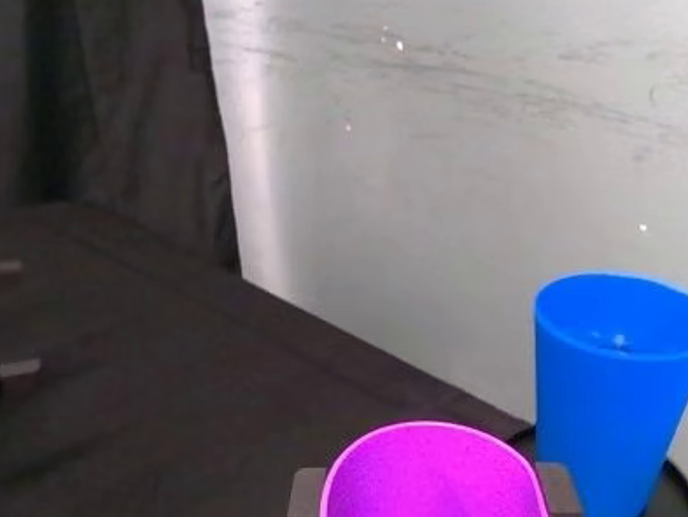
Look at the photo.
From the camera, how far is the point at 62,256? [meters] 0.719 m
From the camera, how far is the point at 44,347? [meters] 0.560 m
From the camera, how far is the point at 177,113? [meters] 0.949 m
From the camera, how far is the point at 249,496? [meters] 0.407 m
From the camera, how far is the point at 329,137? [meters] 0.952 m
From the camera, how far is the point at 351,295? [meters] 1.039 m
